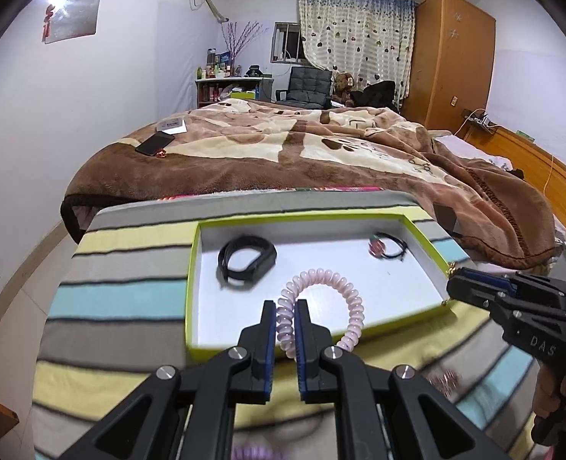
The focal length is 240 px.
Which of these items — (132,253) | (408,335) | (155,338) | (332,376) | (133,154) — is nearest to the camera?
(332,376)

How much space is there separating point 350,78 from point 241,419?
8.540 feet

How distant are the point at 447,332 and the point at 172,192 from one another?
0.588 m

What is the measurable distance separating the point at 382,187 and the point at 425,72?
1812 mm

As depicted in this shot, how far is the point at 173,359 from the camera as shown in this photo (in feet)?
0.509

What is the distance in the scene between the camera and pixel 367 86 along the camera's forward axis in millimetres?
2081

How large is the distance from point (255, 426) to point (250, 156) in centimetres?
66.7

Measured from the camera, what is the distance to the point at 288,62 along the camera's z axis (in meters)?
2.153

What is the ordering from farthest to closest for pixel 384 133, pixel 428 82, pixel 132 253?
pixel 428 82
pixel 384 133
pixel 132 253

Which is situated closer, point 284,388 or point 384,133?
point 284,388

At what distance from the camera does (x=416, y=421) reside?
0.036 metres

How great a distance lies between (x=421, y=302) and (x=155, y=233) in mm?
338

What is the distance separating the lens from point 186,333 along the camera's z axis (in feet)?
0.474

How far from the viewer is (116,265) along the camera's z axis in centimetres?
22.5

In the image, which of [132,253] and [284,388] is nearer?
[284,388]

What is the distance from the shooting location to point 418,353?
6.78 inches

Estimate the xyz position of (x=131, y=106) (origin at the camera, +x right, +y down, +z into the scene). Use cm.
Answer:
(-110.2, -93.0, 128.1)

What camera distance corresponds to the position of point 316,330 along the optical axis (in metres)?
0.089

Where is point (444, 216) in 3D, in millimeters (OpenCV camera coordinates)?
(461, -46, 556)

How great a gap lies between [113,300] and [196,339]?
10.9 cm

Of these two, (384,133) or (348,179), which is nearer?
(348,179)

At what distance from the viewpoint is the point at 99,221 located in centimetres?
28.6

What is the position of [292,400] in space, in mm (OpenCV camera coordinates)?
(7, 125, 140)
